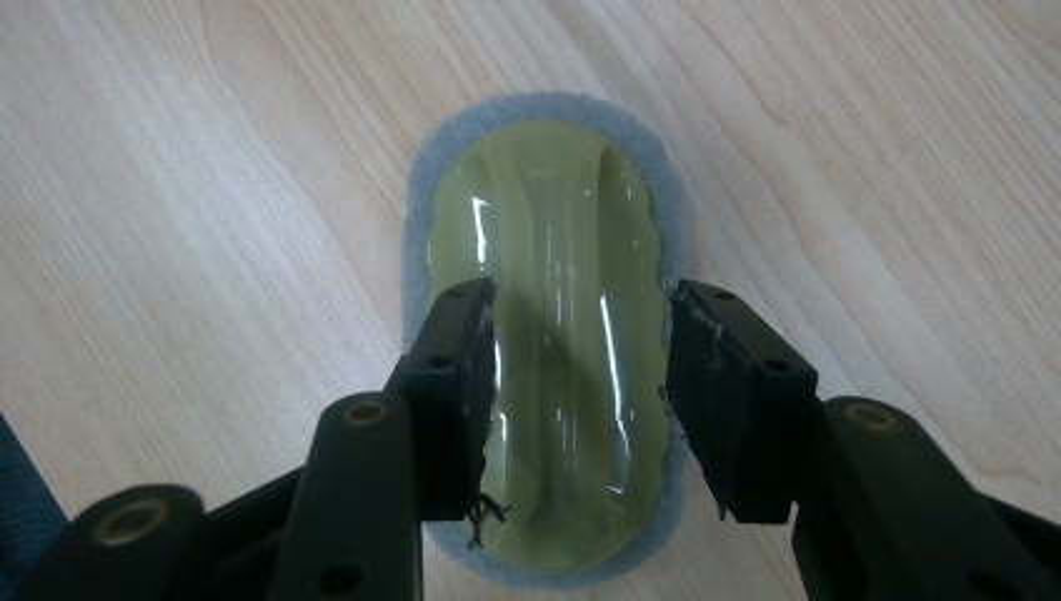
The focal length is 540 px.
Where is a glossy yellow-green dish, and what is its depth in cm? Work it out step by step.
Location: (544, 226)
Edges: (517, 127), (605, 559)
Apparent span = √((605 - 517)² + (559 - 127)²) = 441 px
Physical span ≈ 10.7 cm
Distance = focal length · physical span / apparent span = 540 · 10.7 / 441 = 13.1 cm
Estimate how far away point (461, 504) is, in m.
0.08
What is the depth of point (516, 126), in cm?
13.5
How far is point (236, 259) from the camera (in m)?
0.17
